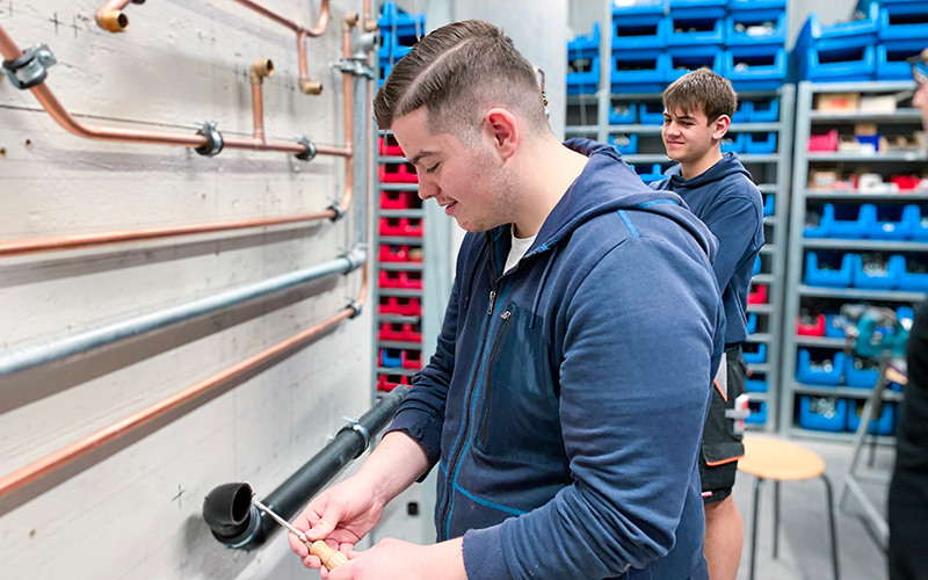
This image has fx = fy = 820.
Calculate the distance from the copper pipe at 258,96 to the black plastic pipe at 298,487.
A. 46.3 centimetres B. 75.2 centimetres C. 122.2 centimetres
B
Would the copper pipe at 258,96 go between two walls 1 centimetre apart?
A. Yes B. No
B
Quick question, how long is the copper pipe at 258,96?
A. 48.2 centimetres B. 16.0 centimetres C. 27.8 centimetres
B
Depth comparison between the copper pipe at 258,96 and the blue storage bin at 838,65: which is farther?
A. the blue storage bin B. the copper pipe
A
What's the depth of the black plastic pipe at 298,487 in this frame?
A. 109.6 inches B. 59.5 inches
B
